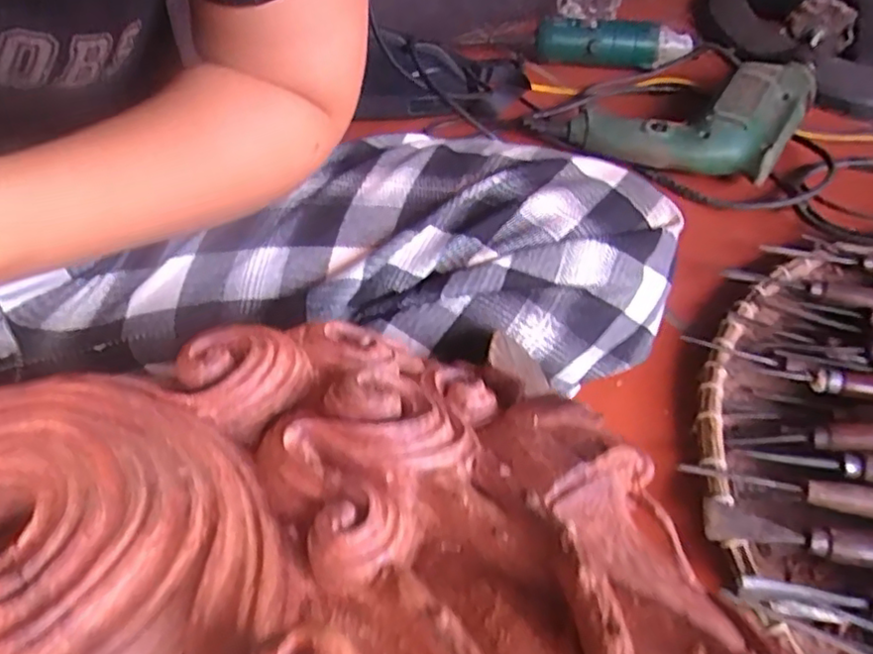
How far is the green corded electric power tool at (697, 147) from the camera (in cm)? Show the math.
Edges: (529, 123), (801, 123)
Physical size parallel to the image plane ≈ 26.6 cm
Size in the image = 801 − 529 = 272 px
Focal length ≈ 660 px
Distance = focal length × physical size ÷ size in the image = 660 × 26.6 ÷ 272 = 64.5 cm
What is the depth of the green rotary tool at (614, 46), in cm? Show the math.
Edges: (535, 39), (694, 46)
Physical size parallel to the image plane ≈ 18.1 cm
Size in the image = √((694 − 535)² + (46 − 39)²) = 159 px
Distance = focal length × physical size ÷ size in the image = 660 × 18.1 ÷ 159 = 75.1 cm
